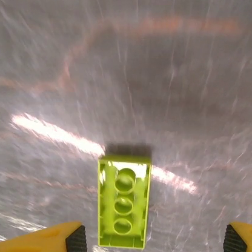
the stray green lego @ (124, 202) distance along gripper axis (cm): 5.3
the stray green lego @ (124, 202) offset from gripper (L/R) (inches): left 0.8
